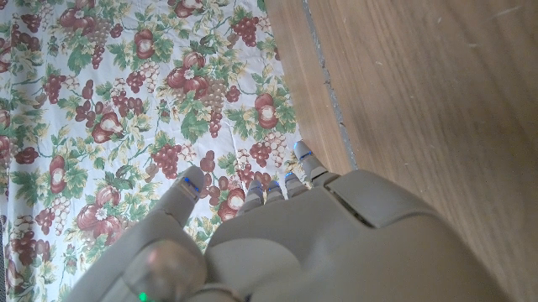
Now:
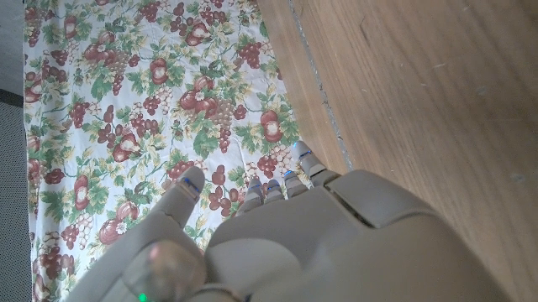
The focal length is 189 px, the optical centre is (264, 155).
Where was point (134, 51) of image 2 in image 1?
[116, 20]
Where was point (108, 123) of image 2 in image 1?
[86, 100]
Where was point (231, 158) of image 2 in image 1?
[222, 144]
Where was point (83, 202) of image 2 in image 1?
[59, 185]
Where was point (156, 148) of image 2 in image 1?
[140, 129]
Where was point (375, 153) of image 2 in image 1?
[385, 143]
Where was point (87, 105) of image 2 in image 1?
[64, 78]
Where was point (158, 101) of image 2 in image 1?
[143, 77]
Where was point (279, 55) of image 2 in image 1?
[278, 33]
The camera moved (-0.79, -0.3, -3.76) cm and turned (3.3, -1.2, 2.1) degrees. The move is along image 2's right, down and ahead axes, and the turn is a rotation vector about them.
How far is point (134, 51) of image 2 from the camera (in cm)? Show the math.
Same point in image 1: (116, 20)
Lens distortion: small, but non-square pixels can throw off triangulation
Estimated depth ≈ 65.9 cm
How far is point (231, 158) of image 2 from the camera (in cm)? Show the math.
Same point in image 1: (222, 144)
Lens distortion: small
Corrected for the turn = (222, 144) rotated by (-3.3, 1.2, -2.1) degrees = (226, 156)
Disparity in x = 226 − 231 = -5 px, too small to triangulate
Estimated depth ≈ 55.9 cm
